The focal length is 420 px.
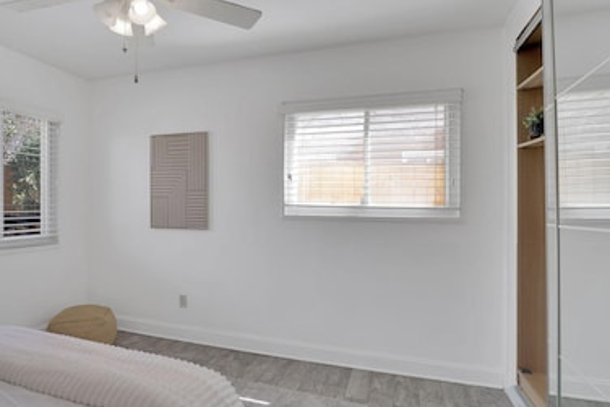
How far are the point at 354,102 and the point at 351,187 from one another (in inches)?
25.8

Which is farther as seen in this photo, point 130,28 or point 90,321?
point 90,321

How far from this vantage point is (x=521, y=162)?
3.09 m

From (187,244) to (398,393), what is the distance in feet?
6.72

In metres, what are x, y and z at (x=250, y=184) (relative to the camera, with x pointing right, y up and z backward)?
(-0.50, 0.17, -3.64)

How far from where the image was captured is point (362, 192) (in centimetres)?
345

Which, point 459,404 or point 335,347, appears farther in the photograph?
point 335,347

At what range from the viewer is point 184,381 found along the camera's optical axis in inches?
55.7

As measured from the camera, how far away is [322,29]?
3.13 meters

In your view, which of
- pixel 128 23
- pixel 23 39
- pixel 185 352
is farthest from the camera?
pixel 185 352

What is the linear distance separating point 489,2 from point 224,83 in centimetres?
200

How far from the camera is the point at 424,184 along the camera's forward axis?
3.37 meters

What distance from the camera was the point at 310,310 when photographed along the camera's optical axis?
11.6 ft

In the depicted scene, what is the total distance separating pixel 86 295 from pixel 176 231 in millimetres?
1230

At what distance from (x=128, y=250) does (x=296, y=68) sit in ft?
7.55

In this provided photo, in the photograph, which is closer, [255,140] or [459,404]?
[459,404]

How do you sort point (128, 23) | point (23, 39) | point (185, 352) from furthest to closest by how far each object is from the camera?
point (185, 352), point (23, 39), point (128, 23)

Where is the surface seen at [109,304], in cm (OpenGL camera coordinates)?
(-196, -101, -394)

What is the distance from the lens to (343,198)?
3.48 metres

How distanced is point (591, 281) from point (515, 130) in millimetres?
1539

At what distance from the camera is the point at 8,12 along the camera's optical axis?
8.02ft

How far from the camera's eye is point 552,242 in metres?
2.17

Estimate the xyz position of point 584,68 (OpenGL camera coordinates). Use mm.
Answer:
(1011, 506, -1829)
